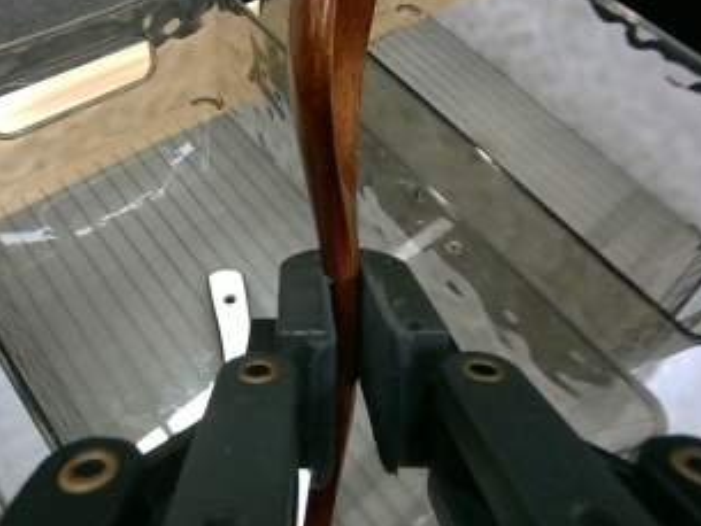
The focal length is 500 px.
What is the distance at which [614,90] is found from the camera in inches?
12.23

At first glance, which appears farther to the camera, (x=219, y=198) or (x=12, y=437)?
(x=219, y=198)

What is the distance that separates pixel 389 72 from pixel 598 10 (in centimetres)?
15.4

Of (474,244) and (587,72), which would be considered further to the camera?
(587,72)

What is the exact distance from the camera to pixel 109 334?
0.693 feet

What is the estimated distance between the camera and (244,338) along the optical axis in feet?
0.730

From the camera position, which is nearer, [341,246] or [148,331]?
[341,246]

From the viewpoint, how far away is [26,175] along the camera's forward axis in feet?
0.741

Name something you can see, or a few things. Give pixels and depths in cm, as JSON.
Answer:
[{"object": "wooden spoon", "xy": [334, 155], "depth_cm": 8.2}]

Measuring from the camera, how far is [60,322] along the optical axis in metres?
0.208

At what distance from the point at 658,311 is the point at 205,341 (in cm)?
17.9

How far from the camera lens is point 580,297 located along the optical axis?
0.210 m

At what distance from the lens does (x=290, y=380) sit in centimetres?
6.9

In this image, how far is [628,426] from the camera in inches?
7.15

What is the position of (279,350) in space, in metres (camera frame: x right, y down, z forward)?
(-0.011, 0.013, 0.076)

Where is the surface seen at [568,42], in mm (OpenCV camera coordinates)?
(131, -134, 315)

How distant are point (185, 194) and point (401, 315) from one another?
20.3 centimetres

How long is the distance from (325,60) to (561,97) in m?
0.306
